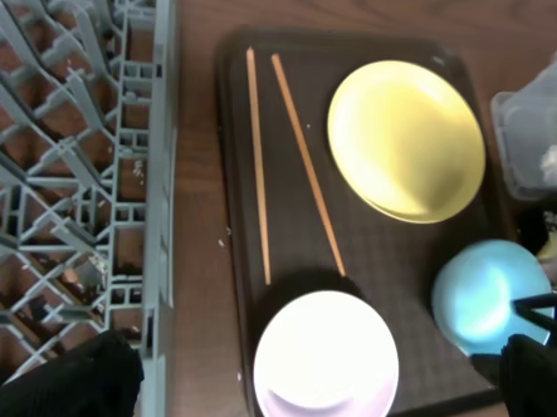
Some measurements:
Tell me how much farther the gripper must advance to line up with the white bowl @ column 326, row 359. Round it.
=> Estimated 8 in.
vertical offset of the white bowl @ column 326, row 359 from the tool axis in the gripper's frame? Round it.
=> Move 8 in down.
